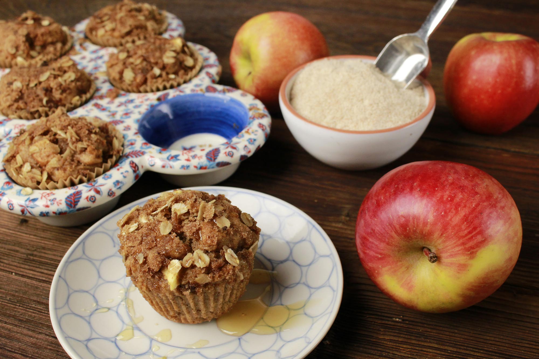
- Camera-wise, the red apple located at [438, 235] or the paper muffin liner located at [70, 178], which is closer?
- That's the red apple.
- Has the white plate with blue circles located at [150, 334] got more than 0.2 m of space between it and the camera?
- Yep
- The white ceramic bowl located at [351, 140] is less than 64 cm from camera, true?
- Yep
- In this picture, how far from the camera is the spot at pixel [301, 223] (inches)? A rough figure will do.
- Approximately 15 in.
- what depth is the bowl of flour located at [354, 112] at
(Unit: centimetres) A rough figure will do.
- Maybe 42 cm.
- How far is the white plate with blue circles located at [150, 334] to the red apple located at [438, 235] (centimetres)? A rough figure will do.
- I get 16 cm.
